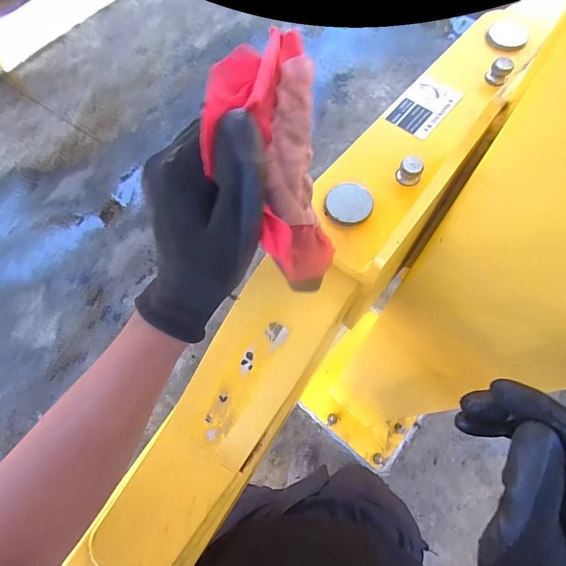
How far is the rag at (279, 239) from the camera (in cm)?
24.9
